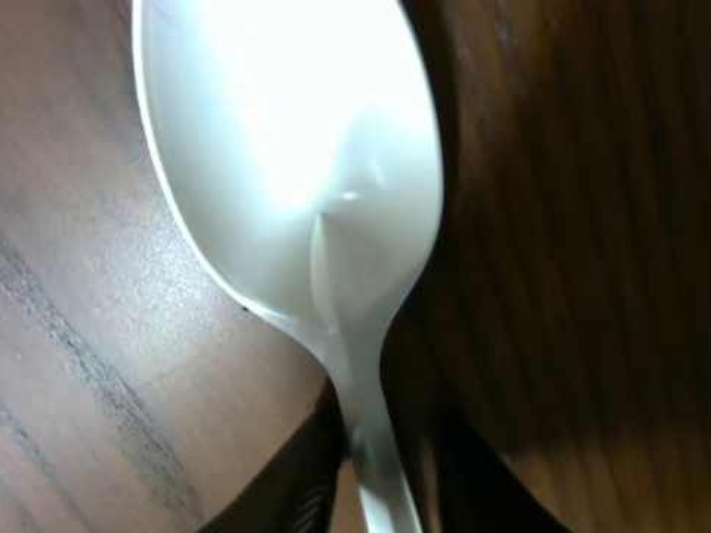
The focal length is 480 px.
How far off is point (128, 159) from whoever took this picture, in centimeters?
approximately 7.8 cm
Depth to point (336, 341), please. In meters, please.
approximately 0.084 m
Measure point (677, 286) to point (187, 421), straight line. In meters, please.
approximately 0.096 m
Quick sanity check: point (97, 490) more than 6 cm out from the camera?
yes
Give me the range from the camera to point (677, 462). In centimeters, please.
approximately 9.6 cm
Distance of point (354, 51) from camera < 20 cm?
yes
